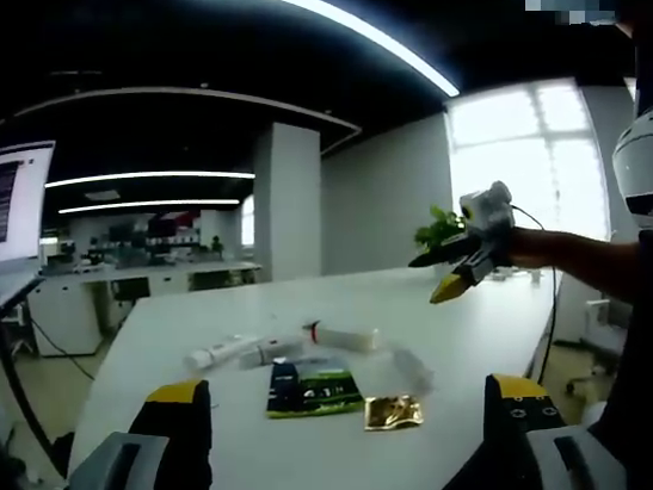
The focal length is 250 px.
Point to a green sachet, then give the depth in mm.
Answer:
[312,392], 288 mm

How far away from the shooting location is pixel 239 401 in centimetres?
26.7

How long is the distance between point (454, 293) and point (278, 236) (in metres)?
2.814

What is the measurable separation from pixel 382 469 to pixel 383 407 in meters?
0.097

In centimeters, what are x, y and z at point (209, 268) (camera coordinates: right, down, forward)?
(-123.2, 22.9, 245.9)

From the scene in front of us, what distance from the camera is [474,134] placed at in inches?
87.65

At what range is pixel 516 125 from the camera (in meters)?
1.830

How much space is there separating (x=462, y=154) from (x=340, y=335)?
269.0 centimetres

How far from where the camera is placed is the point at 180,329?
1.751ft

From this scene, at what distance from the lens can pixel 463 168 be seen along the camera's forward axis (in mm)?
2380

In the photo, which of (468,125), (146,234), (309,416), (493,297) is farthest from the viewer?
(146,234)

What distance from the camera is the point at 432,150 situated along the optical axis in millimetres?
2633

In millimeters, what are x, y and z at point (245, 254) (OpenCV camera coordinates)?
(-1677, 178, 5057)

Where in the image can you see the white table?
(248,479)

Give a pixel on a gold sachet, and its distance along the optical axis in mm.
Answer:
(392, 414), 231 mm

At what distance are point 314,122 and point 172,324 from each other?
327.6cm

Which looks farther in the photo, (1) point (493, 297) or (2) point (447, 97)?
(2) point (447, 97)

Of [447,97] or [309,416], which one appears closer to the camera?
[309,416]

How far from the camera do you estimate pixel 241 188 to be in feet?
17.032

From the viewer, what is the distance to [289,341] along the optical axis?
1.362ft
